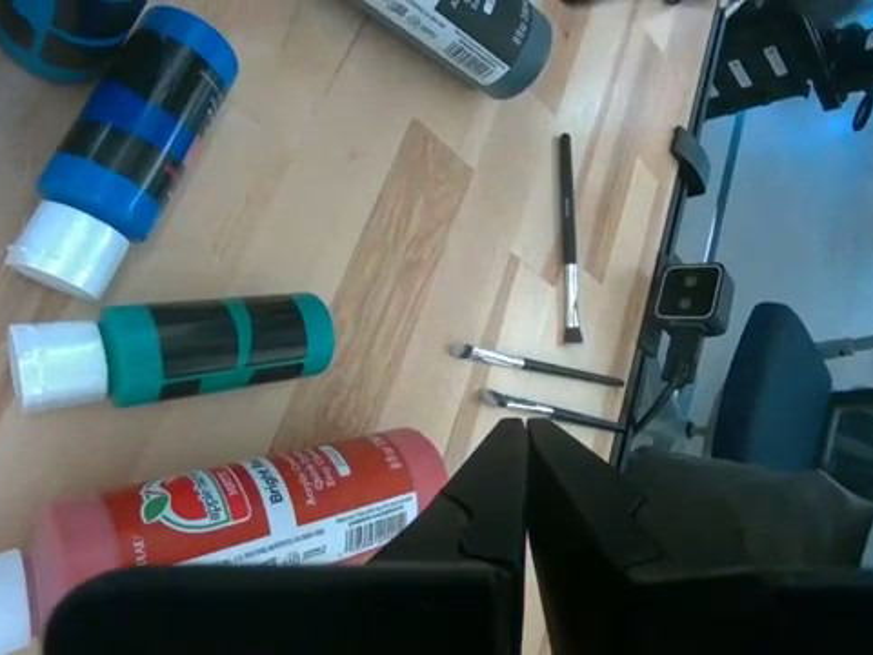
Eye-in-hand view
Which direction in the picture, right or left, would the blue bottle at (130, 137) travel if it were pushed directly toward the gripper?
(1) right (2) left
1
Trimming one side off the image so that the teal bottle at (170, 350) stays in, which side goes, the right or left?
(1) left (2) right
2
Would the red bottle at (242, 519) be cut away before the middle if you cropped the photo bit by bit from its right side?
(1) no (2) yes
1
